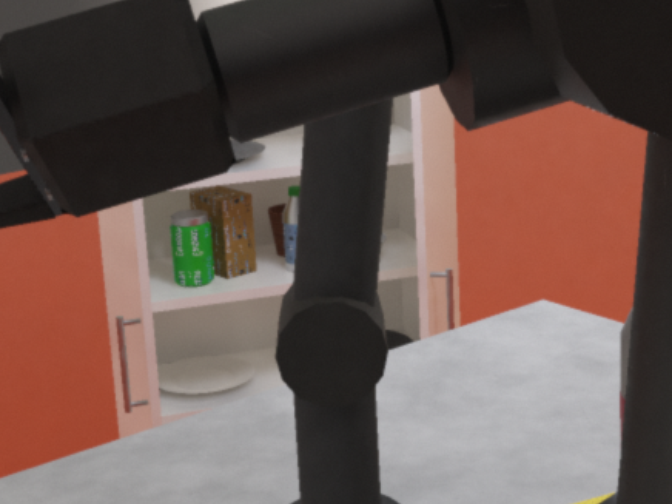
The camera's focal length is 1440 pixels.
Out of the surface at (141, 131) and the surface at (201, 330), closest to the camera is the surface at (141, 131).
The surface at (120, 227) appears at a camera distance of 2216 mm.
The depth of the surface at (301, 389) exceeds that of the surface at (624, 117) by 477 mm.
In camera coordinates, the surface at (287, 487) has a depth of 1115 mm.
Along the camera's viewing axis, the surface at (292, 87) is 464 mm out.
